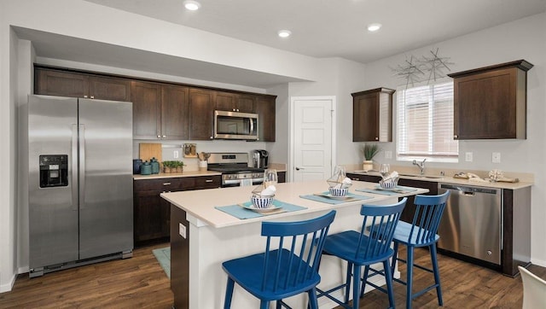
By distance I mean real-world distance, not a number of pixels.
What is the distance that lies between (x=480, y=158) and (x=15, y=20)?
523 cm

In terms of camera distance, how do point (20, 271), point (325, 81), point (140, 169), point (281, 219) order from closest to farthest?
point (281, 219), point (20, 271), point (140, 169), point (325, 81)

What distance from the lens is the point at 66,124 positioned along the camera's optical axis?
2992mm

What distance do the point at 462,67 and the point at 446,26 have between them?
0.65m

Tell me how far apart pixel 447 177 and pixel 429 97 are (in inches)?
50.8

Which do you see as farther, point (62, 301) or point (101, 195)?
point (101, 195)

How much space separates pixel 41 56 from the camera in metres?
3.54

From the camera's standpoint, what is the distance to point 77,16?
295 centimetres

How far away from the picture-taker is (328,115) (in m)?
4.79

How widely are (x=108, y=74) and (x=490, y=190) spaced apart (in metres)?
4.60

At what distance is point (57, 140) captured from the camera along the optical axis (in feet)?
9.68

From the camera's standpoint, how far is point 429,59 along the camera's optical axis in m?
4.23

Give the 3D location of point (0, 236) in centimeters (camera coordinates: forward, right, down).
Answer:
(264, -246, 74)

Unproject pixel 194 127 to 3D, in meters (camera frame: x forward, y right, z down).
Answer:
(4.42, -1.19, -0.41)

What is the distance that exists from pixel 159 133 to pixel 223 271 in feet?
9.26

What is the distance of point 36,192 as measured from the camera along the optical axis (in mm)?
2881

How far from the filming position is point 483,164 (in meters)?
3.66

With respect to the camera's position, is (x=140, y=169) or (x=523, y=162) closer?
(x=523, y=162)

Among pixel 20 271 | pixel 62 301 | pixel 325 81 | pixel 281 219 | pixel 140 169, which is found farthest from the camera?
pixel 325 81

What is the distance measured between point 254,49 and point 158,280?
314cm

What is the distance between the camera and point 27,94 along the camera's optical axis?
3.03 metres

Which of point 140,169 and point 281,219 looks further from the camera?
point 140,169

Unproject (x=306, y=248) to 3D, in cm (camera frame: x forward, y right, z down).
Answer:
(221, 25, 71)
